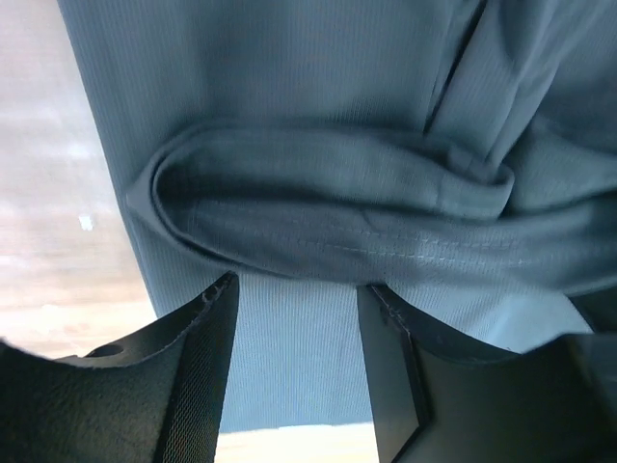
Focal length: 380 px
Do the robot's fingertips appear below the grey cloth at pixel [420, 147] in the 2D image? yes
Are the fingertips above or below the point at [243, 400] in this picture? above
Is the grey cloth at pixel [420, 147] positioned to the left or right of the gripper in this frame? right
